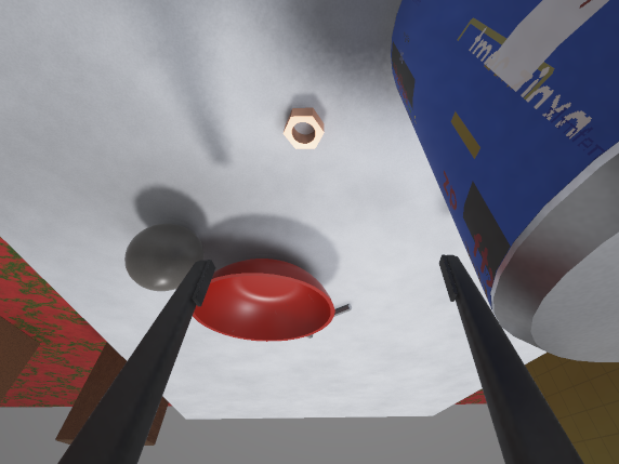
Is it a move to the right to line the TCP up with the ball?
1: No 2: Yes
1
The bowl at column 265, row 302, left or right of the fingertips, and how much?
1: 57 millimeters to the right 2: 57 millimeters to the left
2
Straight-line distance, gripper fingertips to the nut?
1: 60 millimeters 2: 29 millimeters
1
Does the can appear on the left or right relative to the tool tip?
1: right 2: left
1
